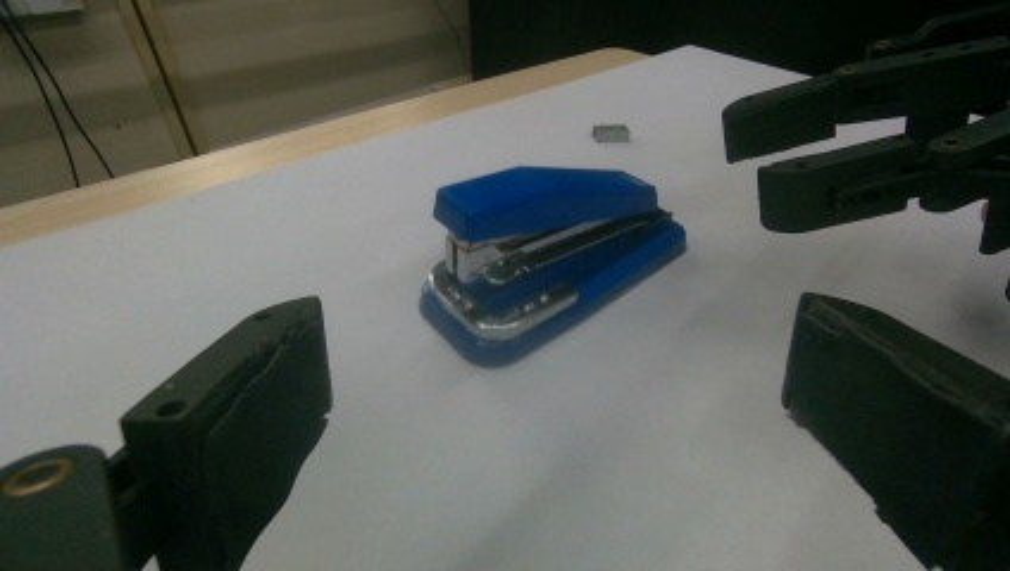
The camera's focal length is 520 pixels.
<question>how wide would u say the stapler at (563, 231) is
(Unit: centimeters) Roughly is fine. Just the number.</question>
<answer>7</answer>
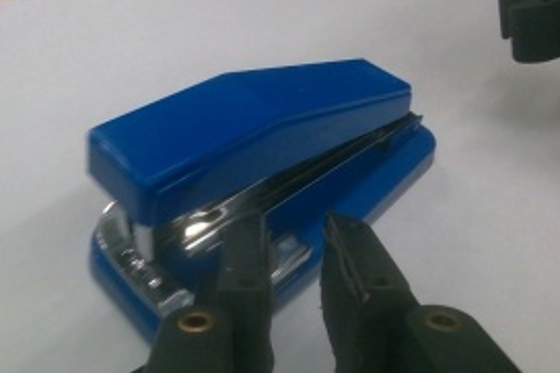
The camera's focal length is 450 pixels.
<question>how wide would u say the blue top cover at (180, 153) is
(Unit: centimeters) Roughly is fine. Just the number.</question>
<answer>3</answer>
